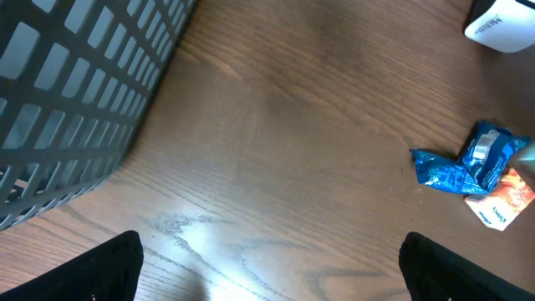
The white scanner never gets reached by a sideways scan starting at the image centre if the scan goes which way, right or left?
left

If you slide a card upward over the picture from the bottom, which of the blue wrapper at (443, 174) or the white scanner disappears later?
the white scanner

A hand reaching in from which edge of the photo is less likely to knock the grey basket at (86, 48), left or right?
right

